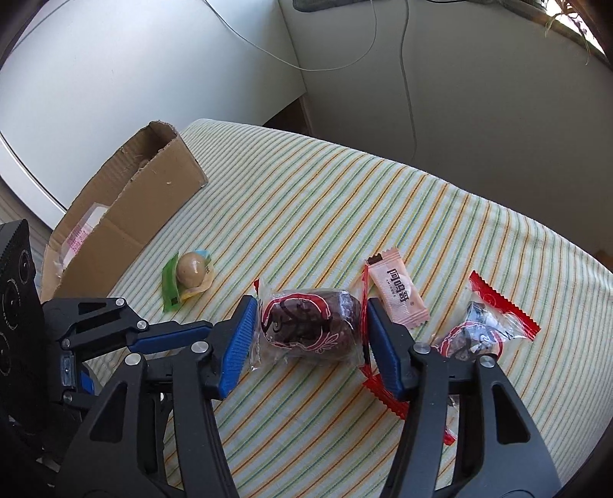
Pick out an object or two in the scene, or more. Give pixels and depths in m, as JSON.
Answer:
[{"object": "dark brown snack", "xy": [308, 330], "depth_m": 0.100}, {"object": "pink candy packet", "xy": [399, 293], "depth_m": 0.121}]

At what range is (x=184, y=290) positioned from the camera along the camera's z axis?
15.4cm

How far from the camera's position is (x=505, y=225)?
0.12 meters

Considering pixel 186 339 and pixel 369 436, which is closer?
pixel 369 436

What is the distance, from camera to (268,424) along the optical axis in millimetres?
103

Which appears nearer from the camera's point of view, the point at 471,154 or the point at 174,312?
the point at 174,312

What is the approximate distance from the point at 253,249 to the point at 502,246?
17.5 cm

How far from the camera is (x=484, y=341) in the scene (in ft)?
0.25

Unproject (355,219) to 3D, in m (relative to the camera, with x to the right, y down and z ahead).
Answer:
(0.032, -0.015, 0.158)

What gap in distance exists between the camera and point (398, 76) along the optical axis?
365 millimetres

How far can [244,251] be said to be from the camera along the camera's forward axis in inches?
6.56

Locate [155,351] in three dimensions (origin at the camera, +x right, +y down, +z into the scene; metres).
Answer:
(-0.097, 0.070, 0.116)

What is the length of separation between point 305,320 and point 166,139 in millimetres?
294

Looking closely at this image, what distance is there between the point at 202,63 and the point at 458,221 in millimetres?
479

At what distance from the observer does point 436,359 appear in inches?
2.56

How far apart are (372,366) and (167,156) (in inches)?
8.77

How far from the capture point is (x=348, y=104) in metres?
0.51

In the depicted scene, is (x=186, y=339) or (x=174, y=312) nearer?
(x=186, y=339)
